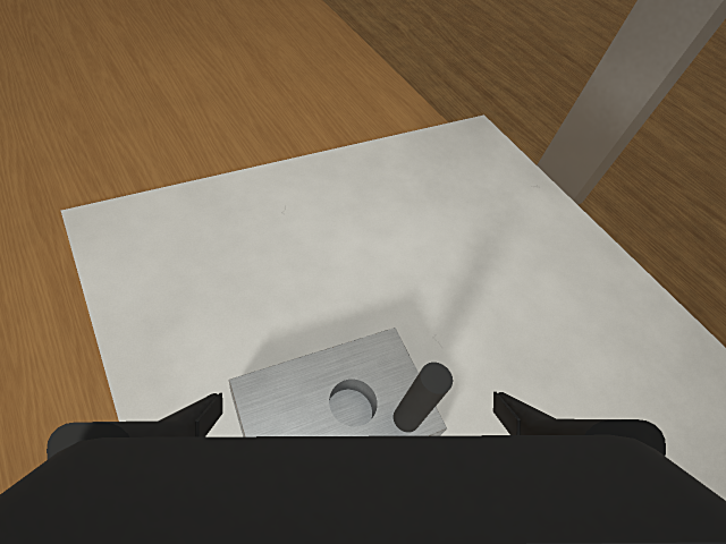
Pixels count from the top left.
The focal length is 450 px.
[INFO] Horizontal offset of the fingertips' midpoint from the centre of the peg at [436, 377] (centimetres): 5
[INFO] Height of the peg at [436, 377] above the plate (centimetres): 5
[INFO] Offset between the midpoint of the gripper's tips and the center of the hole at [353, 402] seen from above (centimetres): 3
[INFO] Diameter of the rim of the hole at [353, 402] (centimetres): 3
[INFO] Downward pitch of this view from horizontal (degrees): 52
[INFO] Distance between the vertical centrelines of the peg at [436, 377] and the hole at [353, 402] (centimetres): 3
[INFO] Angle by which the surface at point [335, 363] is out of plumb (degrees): 90
